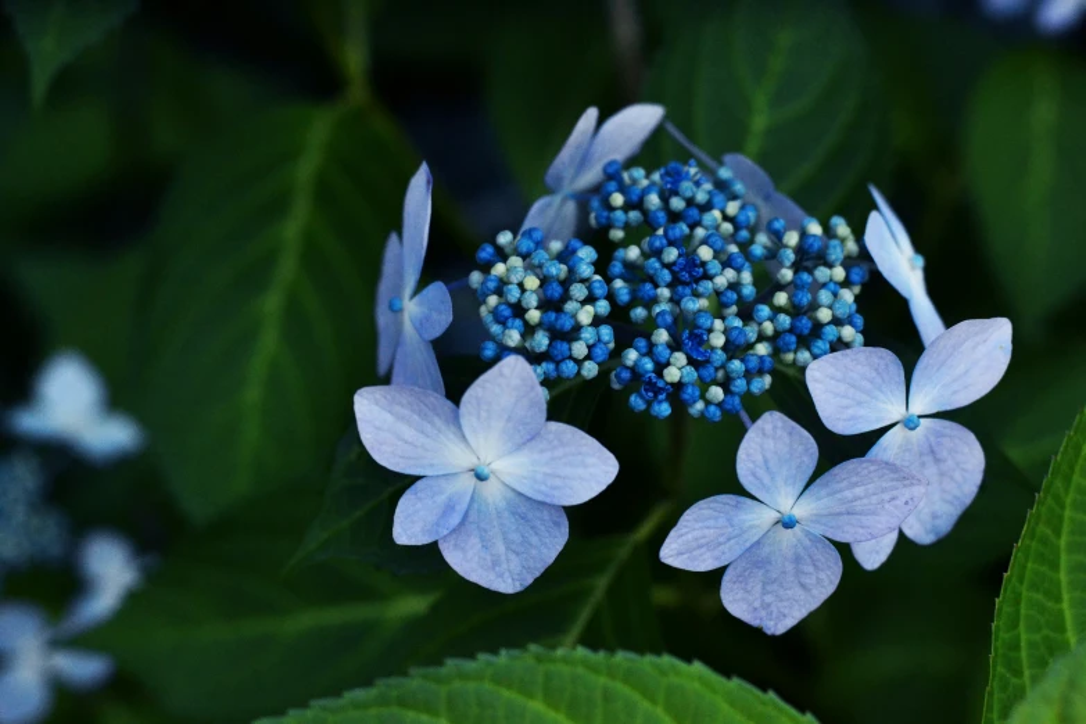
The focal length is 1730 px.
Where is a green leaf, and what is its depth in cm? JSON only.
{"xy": [269, 297], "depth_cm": 33.9}
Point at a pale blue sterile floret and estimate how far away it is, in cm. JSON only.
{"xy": [788, 524], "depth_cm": 22.0}
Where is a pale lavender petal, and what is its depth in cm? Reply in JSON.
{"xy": [386, 300], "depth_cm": 25.9}
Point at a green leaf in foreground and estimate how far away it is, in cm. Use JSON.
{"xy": [555, 694], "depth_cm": 22.5}
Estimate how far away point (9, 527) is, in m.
0.395
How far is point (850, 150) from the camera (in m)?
0.299
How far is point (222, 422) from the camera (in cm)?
33.5
